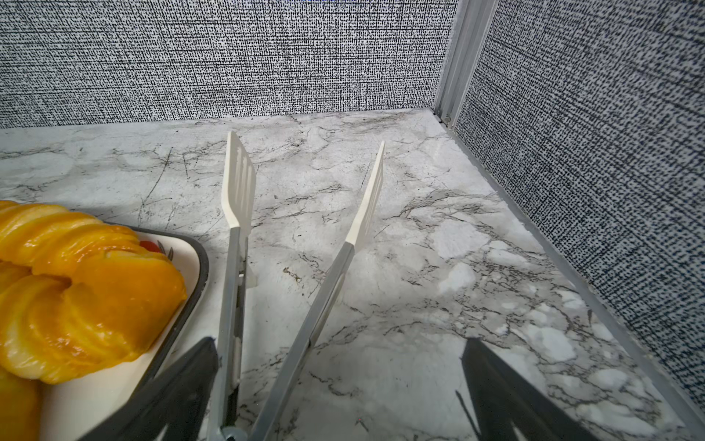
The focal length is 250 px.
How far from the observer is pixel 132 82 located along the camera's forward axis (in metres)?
0.375

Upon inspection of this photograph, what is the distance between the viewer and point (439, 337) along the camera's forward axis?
17.6cm

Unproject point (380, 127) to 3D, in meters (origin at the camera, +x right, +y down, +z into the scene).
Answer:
(0.058, -0.119, 0.372)

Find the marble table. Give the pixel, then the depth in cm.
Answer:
[439,248], 22.7 cm

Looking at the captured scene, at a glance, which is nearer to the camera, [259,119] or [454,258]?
[454,258]

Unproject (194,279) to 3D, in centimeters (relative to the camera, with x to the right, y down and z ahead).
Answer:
(-11.2, 4.7, 18.7)

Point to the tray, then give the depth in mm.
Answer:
[202,267], 189 mm

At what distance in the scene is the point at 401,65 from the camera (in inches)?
15.95

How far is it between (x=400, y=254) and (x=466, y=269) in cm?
5.7

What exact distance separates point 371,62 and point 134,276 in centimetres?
40.0

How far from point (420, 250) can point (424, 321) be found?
62 mm

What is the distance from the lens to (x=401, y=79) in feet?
1.369

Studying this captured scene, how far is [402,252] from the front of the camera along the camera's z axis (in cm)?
22.4

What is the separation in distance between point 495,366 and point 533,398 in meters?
0.012

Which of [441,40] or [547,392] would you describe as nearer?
[547,392]

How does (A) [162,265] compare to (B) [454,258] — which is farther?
(B) [454,258]

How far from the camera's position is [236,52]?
37.0 centimetres

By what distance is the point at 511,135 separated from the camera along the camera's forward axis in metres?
0.334

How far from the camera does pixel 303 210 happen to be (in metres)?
0.256
